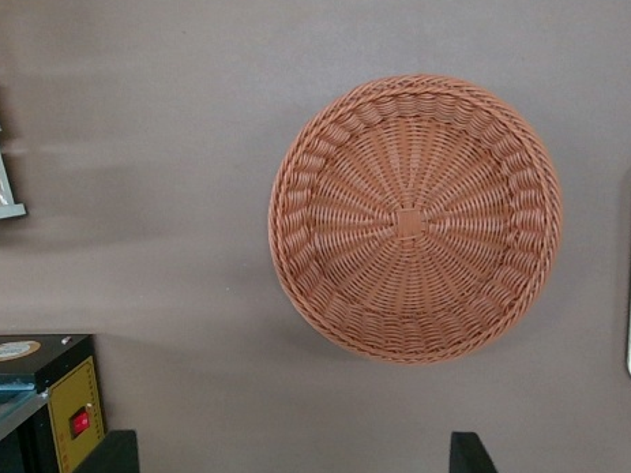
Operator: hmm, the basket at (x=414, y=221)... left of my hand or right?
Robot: right
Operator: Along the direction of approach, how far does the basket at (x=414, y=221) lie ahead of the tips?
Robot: roughly 426 millimetres
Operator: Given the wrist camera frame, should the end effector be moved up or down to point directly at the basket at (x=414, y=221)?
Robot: up
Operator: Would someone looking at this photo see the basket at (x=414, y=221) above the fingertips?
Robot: yes
